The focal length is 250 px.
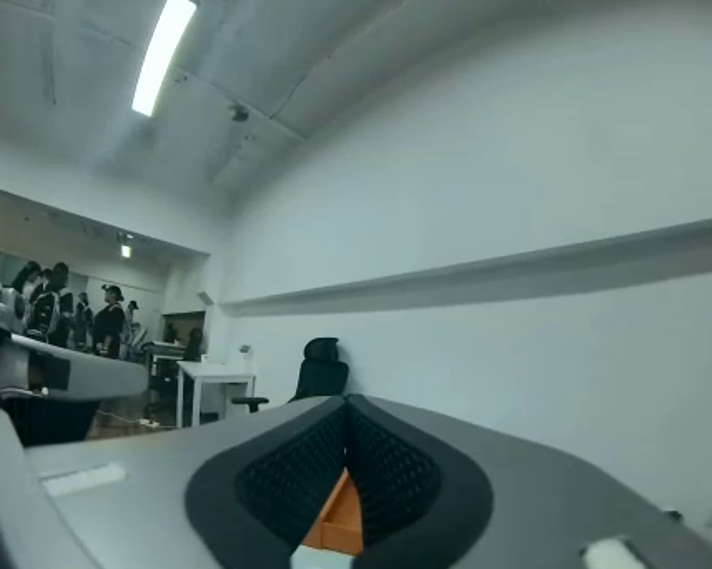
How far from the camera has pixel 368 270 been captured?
1.488 m

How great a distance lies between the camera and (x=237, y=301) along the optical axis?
8.727 ft

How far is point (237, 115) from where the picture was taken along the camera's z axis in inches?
77.01

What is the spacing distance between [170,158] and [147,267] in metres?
2.775

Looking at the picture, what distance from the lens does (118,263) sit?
12.727 feet

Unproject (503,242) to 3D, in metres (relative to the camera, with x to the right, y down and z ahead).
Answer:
(0.649, -0.184, 1.010)

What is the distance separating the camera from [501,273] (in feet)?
3.592

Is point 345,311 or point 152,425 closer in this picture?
point 345,311

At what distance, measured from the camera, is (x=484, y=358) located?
3.473 ft

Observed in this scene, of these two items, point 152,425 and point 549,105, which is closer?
point 549,105

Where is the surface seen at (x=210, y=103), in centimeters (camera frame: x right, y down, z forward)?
(-146.5, -182.1, 197.9)

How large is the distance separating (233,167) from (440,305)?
3.122 meters

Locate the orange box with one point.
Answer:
(336, 509)

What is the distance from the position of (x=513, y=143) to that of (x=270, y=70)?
2.008 m

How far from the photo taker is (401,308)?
4.645 feet

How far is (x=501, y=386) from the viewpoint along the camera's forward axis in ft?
3.205

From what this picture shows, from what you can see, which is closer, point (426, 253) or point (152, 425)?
point (426, 253)

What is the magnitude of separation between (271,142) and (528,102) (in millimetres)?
2520
